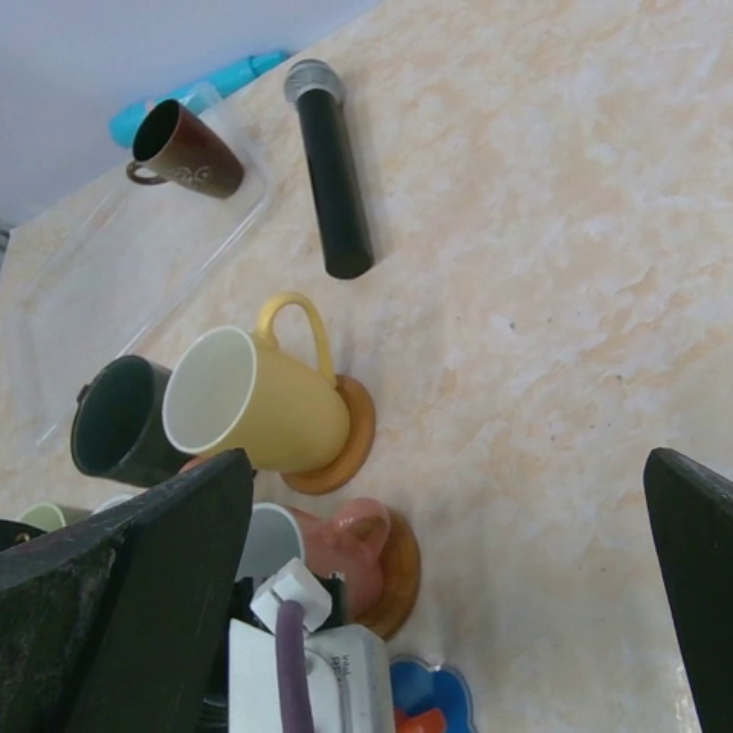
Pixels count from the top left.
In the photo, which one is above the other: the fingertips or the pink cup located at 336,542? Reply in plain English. In the photo, the fingertips are above the pink cup located at 336,542.
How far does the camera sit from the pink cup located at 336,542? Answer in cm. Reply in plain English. I'd say 35.6 centimeters.
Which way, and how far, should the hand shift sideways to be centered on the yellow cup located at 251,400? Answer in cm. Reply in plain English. Something like 11.8 centimeters to the left.
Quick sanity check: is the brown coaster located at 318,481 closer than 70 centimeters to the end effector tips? yes
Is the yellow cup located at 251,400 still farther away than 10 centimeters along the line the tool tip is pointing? yes
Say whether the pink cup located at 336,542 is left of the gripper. yes
